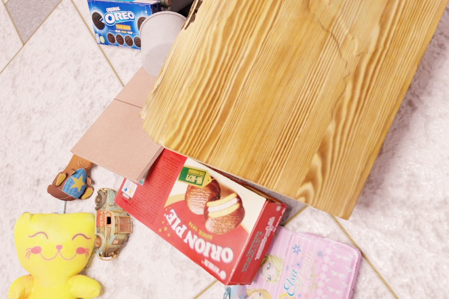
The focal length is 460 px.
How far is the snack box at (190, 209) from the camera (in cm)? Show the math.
Edge pixels: (123, 179), (267, 251)
Actual size: about 22.0 cm
Size in pixels = sqrt((267 - 123)^2 + (251 - 179)^2) = 161 px
Distance = focal length * actual size / size in pixels = 460 * 22.0 / 161 = 62.9 cm
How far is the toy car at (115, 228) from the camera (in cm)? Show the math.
Edge pixels: (110, 188), (111, 260)
Actual size: about 11.1 cm
Size in pixels = sqrt((111 - 110)^2 + (260 - 188)^2) = 72 px
Distance = focal length * actual size / size in pixels = 460 * 11.1 / 72 = 70.9 cm
